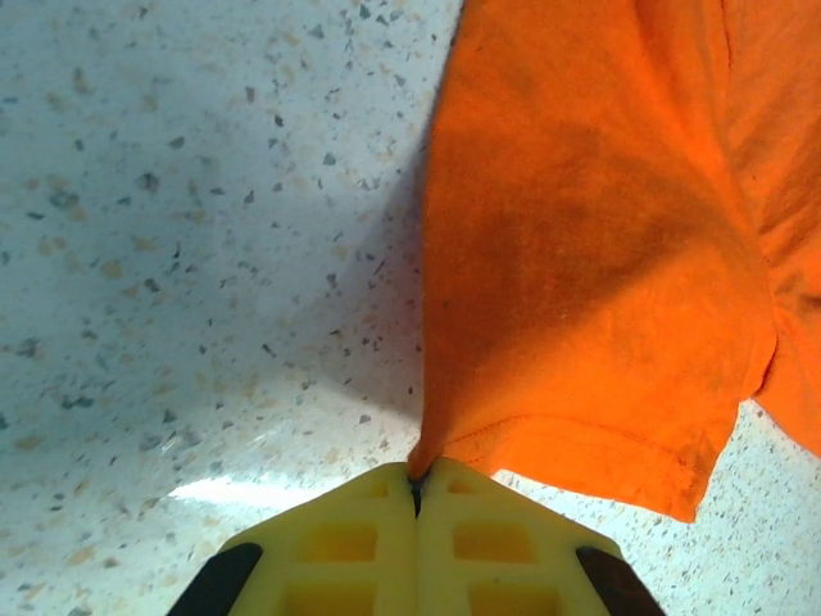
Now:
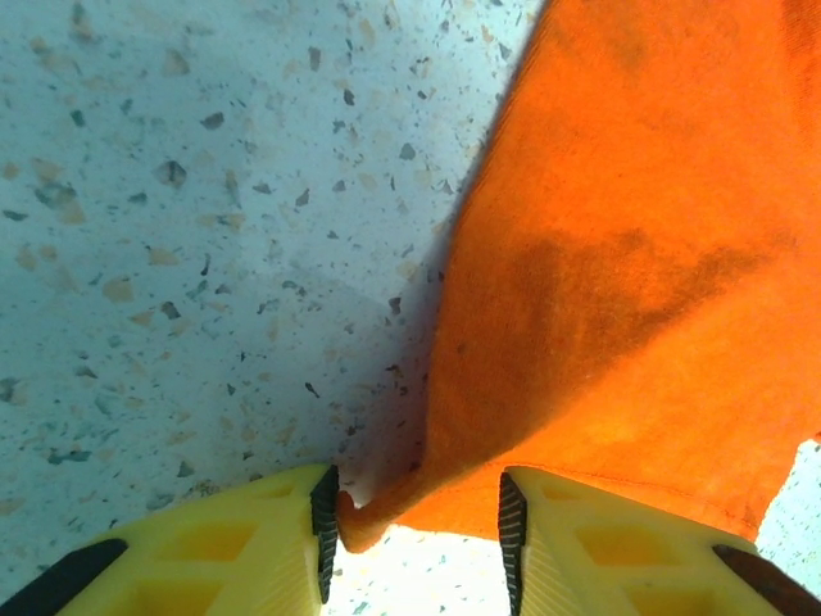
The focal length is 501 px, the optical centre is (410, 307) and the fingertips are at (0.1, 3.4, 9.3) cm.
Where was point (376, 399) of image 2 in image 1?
[324, 359]
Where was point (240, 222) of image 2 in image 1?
[201, 217]
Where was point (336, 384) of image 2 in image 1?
[288, 345]
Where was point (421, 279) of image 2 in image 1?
[351, 258]
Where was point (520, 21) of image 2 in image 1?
[409, 57]
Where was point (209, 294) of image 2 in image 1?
[181, 272]
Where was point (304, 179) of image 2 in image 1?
[249, 183]
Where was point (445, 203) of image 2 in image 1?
[366, 197]
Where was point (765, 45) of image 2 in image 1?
[634, 66]
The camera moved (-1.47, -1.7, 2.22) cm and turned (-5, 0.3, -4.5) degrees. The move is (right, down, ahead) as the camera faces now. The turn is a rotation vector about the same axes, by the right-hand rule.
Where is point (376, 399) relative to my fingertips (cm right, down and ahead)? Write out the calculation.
Same point in image 1: (324, 359)
Lens distortion: small
With the camera's turn undone = (324, 359) rotated by (5, -0.3, 4.5) degrees = (320, 308)
Disparity in y = 308 - 399 = -91 px
Pixels from centre = 308 - 307 = 1 px
Depth = (focal length · move down - pixels from centre · move ahead) / disparity = (501 · (-1.7) - 1 · 2.22) / (-91) = (-851.7 - 2.22) / (-91) = -853.92 / (-91) = 9.4 cm
Right of the camera = (x - centre x) · depth / focal length = (376 - 410) · 9.4 / 501 = -0.6 cm
Down from the camera = (y - centre y) · depth / focal length = (399 - 307) · 9.4 / 501 = 1.7 cm
From the fingertips = (right, down, depth) - fingertips = (-0.6, 1.7, 9.4) - (0.1, 3.4, 9.3) = (-0.7, -1.7, 0.1) cm
Is that point where the fingertips would close? maybe
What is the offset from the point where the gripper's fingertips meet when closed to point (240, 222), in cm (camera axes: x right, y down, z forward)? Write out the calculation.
Same point in image 1: (201, 217)
Lens distortion: small
With the camera's turn undone = (201, 217) rotated by (5, -0.3, 4.5) degrees = (203, 154)
Disparity in y = 154 - 222 = -68 px
Pixels from centre = 154 - 307 = -153 px
Depth = (focal length · move down - pixels from centre · move ahead) / disparity = (501 · (-1.7) - (-153) · 2.22) / (-68) = (-851.7 - (-339.66)) / (-68) = -512.04 / (-68) = 7.5 cm
Right of the camera = (x - centre x) · depth / focal length = (240 - 410) · 7.5 / 501 = -2.5 cm
Down from the camera = (y - centre y) · depth / focal length = (222 - 307) · 7.5 / 501 = -1.3 cm
From the fingertips = (right, down, depth) - fingertips = (-2.5, -1.3, 7.5) - (0.1, 3.4, 9.3) = (-2.6, -4.7, -1.8) cm
Is that point where the fingertips would close? no
